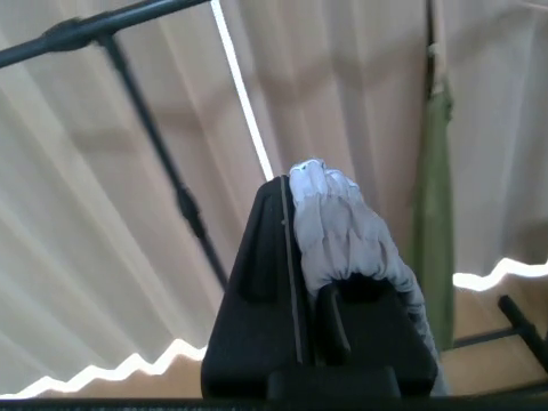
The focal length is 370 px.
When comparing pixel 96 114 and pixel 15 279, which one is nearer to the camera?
pixel 96 114

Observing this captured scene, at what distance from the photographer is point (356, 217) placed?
0.09 m

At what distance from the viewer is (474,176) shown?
0.98 m

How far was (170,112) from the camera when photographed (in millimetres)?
784

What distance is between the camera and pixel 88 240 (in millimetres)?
972

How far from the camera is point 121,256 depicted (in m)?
1.04

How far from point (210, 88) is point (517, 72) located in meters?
0.68

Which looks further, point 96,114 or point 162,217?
point 162,217

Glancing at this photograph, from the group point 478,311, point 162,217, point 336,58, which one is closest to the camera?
point 336,58

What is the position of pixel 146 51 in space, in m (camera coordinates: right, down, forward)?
(-0.244, -0.296, 0.707)

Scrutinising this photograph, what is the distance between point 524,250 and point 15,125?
4.727ft

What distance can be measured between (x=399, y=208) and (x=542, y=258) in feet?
1.94

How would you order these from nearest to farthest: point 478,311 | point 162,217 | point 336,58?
point 336,58
point 162,217
point 478,311

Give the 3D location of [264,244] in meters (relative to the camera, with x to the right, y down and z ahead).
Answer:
(-0.002, 0.009, 0.085)

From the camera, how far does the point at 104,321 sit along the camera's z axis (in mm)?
1159

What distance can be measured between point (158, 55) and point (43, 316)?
0.88m

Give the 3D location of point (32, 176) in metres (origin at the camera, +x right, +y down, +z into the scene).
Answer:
(-0.551, -0.067, 0.833)

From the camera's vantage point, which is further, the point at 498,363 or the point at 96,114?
the point at 498,363

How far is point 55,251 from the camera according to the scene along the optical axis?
37.91 inches

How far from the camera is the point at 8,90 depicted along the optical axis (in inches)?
28.09

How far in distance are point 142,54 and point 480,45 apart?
0.70 meters

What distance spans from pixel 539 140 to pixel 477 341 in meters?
0.59

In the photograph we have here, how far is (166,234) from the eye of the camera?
97.6 centimetres
